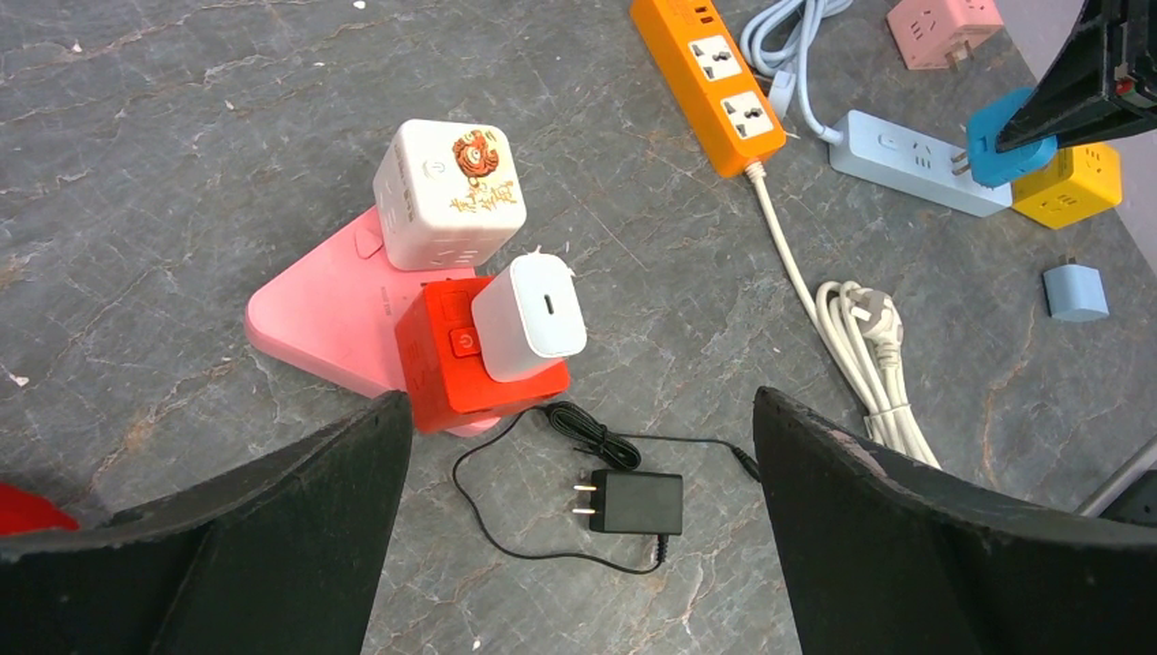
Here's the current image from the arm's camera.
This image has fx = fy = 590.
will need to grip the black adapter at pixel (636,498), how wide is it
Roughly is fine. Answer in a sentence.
That'd be about 33 mm.
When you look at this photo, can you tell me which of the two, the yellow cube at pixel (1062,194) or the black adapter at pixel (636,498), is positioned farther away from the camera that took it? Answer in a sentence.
The yellow cube is farther.
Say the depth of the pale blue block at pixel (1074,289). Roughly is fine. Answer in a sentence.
The depth is 505 mm.
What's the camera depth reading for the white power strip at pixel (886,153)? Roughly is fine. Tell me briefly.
Somewhere near 469 mm.
